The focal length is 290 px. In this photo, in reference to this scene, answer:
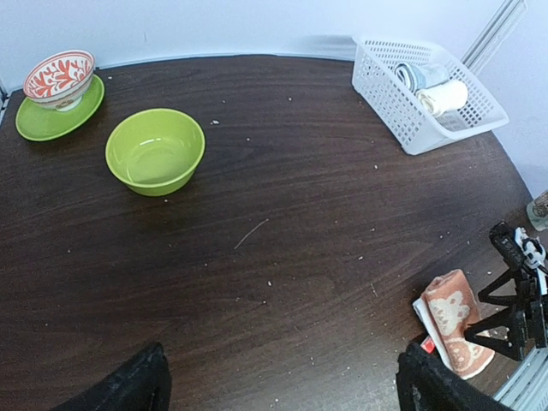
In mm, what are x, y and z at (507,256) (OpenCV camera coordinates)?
(244, 45, 243)

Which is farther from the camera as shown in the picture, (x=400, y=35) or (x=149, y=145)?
(x=400, y=35)

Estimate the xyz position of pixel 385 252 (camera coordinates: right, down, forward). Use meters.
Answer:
(0.138, 0.050, 0.363)

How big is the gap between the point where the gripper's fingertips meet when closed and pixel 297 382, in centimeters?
21.0

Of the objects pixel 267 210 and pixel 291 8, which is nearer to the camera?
pixel 267 210

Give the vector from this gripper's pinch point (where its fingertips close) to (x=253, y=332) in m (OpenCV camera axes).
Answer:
(-0.030, 0.068, 0.185)

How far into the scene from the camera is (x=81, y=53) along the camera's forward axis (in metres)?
0.32

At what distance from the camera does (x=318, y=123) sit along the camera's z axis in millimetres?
442

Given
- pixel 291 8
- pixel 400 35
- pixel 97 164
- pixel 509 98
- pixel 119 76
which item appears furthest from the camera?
pixel 509 98

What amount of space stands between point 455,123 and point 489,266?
34.3cm

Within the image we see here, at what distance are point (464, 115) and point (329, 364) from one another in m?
0.63

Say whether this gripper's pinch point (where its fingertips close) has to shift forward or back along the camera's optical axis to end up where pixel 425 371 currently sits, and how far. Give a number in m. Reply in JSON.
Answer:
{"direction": "back", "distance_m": 0.021}

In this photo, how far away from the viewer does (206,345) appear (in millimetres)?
260

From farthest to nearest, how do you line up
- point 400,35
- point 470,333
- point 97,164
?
point 400,35
point 97,164
point 470,333

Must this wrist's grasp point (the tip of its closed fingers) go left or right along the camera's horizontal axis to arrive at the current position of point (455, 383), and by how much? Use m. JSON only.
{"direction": "right", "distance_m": 0.048}

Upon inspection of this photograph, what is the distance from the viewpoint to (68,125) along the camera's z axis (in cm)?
32.3

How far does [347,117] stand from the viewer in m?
0.47

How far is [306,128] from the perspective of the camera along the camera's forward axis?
0.43 m

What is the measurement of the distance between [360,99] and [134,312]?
0.51 m

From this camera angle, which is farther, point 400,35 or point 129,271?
point 400,35

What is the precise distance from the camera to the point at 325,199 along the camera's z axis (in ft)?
1.24

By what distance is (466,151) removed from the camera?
1.772 feet

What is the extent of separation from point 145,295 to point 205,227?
0.333 feet

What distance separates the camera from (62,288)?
0.24 m

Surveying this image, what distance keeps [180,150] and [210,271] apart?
154 mm

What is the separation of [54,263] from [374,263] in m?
0.39

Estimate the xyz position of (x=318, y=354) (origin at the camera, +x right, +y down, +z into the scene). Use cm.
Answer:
(4.0, 15.0, 28.3)
